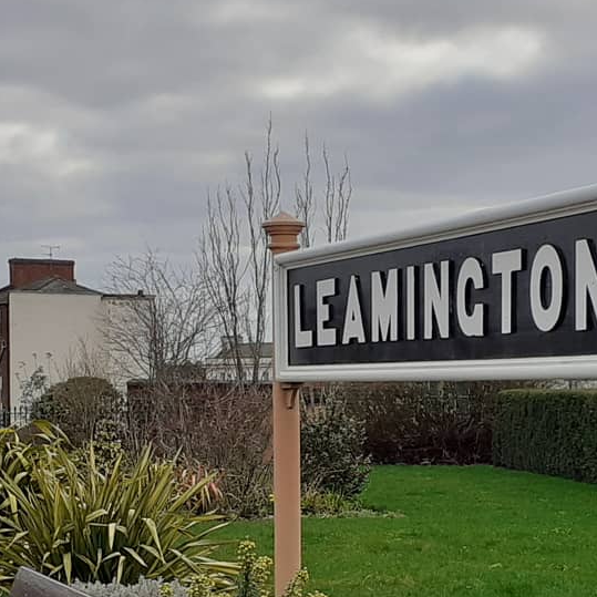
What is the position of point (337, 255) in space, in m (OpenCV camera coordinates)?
(0.16, -0.18, 5.67)

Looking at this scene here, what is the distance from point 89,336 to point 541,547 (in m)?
53.0

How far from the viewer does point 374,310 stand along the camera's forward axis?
17.5 feet

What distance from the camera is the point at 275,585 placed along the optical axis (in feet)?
20.9

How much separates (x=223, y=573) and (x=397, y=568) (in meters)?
2.81

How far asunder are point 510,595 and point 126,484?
2.90 m

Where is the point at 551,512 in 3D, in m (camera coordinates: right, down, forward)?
(2.92, 2.46, 15.60)

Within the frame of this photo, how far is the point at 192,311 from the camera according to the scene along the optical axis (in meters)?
27.1

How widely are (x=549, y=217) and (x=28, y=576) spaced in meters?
3.08

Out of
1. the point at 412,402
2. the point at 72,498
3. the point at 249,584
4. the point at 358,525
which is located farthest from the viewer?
the point at 412,402

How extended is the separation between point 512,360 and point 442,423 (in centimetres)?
2193

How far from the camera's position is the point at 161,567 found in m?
8.27

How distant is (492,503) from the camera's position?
17.0 m

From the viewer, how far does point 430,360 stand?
16.0ft

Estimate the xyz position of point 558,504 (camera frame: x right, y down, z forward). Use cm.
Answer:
(320, 253, 1663)

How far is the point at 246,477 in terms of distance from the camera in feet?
53.4

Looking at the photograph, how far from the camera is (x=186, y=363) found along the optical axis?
24.5 meters

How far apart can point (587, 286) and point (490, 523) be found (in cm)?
1091

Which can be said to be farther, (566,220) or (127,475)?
(127,475)

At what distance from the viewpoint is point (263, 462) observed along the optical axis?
1639 cm

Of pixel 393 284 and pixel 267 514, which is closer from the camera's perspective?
pixel 393 284

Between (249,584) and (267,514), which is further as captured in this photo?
(267,514)

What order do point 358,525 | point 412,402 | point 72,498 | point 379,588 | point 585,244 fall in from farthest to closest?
point 412,402, point 358,525, point 379,588, point 72,498, point 585,244
